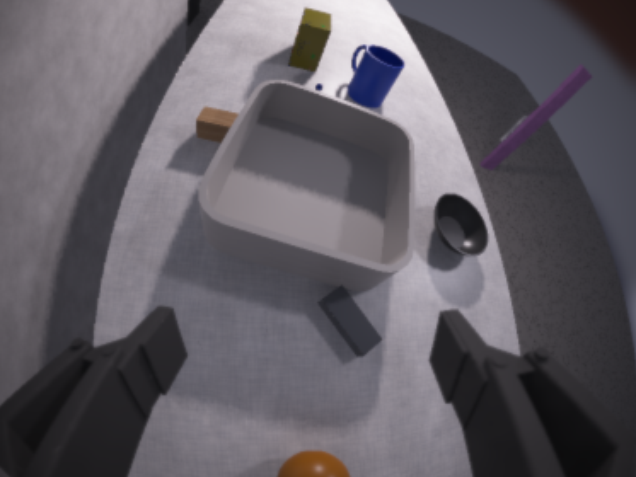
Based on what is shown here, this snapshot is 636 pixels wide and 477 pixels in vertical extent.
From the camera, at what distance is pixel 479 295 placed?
38.1 centimetres

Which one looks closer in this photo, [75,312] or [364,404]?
[364,404]

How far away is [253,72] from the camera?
0.454m

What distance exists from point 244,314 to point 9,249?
1.503ft

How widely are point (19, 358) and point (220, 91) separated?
0.601 m

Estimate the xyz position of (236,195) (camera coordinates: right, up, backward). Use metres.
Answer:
(-0.097, 0.051, -0.339)

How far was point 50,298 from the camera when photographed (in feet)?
1.445

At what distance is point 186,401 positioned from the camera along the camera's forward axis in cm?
23.2

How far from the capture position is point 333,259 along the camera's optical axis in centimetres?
27.0

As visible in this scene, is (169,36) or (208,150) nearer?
(208,150)

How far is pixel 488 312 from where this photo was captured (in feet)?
1.222

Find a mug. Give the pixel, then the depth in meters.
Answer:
(374, 75), 0.432 meters

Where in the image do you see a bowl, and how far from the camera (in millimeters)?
[459,225], 422 millimeters

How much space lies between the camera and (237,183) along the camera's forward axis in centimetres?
34.6

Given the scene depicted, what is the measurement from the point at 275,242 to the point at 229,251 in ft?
0.220

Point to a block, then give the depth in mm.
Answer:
(350,321), 296 mm

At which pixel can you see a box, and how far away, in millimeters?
(311, 40), 436 millimeters

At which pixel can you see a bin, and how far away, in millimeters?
[312,188], 373 millimeters

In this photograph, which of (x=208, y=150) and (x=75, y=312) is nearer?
(x=208, y=150)

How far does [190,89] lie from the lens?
15.71 inches

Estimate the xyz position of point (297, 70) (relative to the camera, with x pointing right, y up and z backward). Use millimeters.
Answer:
(-41, 311, -488)

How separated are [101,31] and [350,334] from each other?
81.9 cm
